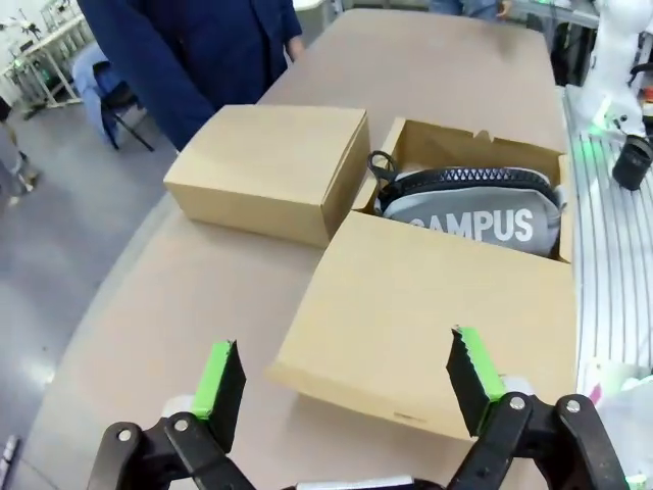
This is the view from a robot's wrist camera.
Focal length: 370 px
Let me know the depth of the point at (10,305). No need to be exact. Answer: 1.3 m
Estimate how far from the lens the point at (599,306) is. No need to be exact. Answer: 0.5 m
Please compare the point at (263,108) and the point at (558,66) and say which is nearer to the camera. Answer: the point at (263,108)
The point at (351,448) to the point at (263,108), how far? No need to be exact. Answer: 0.5 m
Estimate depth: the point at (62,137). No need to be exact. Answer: 2.1 m
